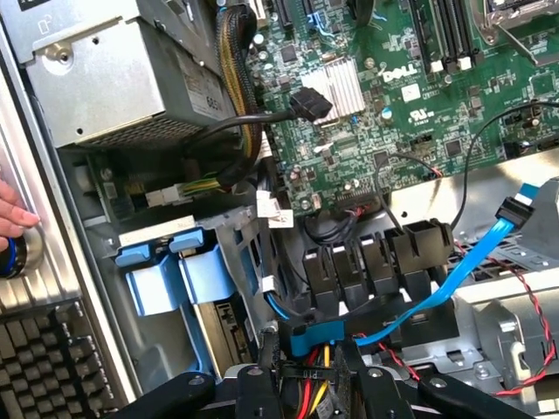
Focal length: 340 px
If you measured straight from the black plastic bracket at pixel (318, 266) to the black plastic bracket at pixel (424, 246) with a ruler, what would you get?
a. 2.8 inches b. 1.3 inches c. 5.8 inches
a

